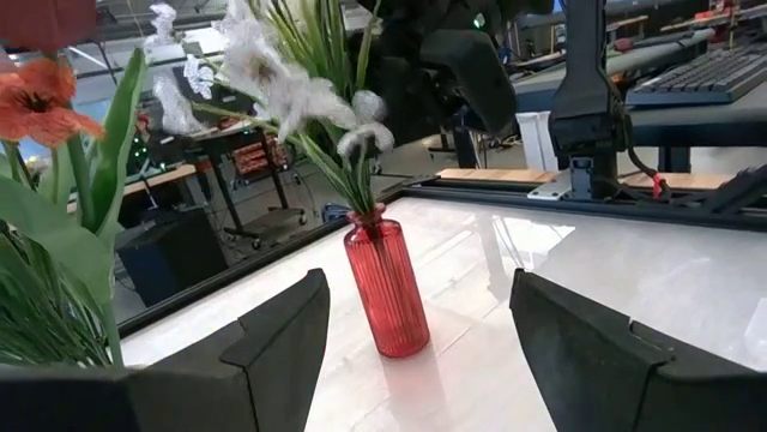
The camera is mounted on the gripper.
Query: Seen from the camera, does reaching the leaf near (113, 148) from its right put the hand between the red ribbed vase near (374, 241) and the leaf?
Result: Yes
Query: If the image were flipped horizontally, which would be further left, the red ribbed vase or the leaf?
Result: The red ribbed vase
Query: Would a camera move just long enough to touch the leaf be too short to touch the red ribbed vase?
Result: Yes
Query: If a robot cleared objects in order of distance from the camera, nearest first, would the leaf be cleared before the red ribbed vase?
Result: Yes
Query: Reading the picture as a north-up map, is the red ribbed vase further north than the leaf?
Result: No
